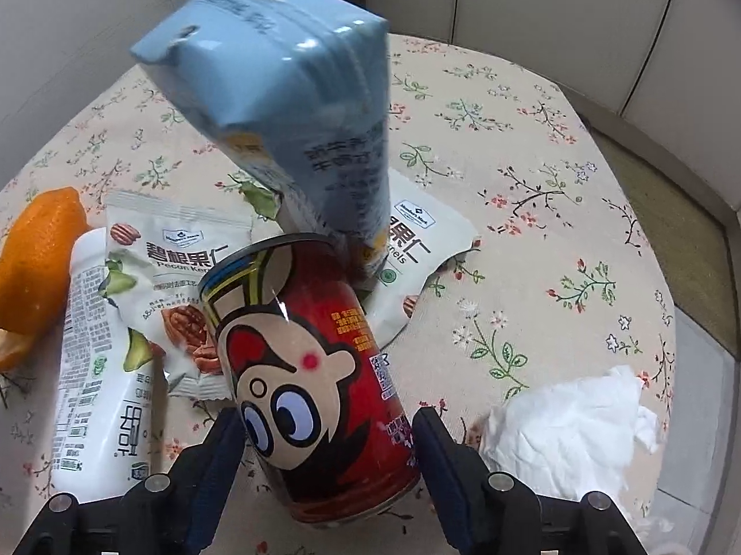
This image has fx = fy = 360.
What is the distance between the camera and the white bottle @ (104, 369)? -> Roughly 13.0 centimeters.
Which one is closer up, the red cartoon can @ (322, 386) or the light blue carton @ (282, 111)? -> The light blue carton.
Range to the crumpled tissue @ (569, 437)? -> Roughly 8.9 centimeters.
